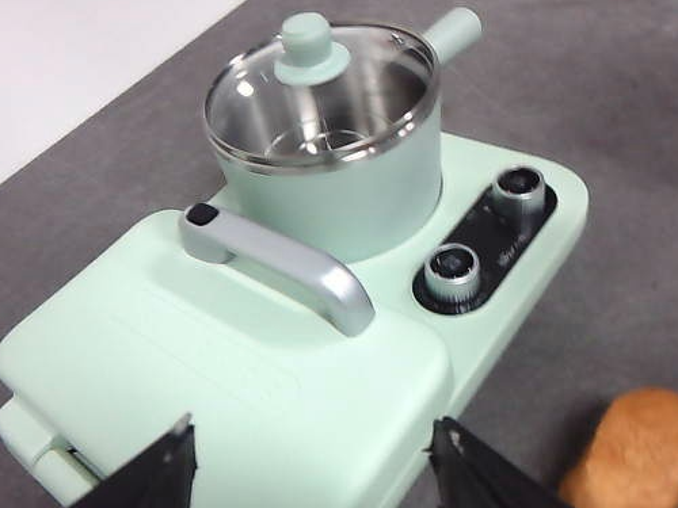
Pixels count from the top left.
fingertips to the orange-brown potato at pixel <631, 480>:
23.8 centimetres
